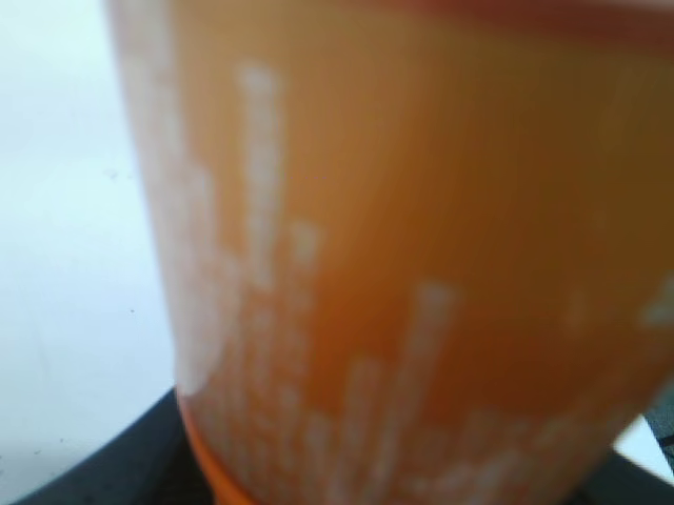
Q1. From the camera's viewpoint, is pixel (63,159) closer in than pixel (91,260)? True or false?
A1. false

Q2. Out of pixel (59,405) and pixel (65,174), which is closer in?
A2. Pretty sure it's pixel (59,405).

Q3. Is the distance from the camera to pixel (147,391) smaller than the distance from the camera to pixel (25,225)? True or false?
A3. true

